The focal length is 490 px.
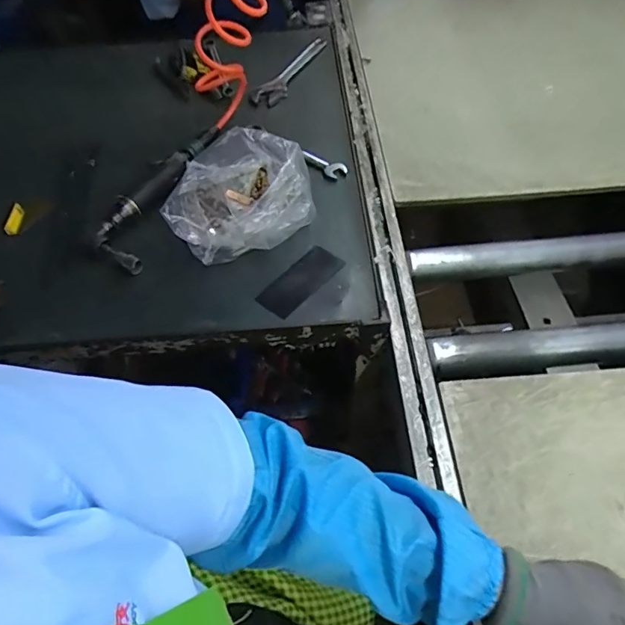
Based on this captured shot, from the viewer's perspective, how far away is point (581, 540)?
46.0 cm

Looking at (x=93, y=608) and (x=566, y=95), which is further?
(x=566, y=95)

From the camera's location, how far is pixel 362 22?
1.065 m

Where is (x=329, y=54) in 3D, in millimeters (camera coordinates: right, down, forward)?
(33, -508, 968)

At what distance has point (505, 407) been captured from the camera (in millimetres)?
537

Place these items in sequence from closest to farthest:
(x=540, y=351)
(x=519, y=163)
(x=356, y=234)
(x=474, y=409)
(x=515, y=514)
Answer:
(x=515, y=514), (x=474, y=409), (x=540, y=351), (x=356, y=234), (x=519, y=163)

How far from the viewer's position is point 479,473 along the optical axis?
0.500m

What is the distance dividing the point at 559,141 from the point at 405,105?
10.13 inches

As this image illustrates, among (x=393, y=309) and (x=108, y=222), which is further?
(x=108, y=222)

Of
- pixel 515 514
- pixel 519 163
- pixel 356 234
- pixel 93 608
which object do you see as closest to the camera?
pixel 93 608

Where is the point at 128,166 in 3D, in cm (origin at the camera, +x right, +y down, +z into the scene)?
(-30.0, -23.8, 79.3)

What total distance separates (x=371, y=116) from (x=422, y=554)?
72.3 centimetres

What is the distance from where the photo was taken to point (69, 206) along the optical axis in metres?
0.880

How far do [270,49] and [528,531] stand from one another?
1006 mm

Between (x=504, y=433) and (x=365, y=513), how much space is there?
225 mm

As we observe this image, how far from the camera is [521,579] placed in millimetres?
353

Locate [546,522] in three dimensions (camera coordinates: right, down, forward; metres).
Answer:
(0.222, 0.199, 0.469)

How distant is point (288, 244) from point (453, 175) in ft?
0.979

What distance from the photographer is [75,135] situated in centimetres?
79.1

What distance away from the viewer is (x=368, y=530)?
36.2 centimetres

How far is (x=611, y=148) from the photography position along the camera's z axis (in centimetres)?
77.0

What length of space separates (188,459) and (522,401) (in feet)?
1.275

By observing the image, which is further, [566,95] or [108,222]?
[566,95]
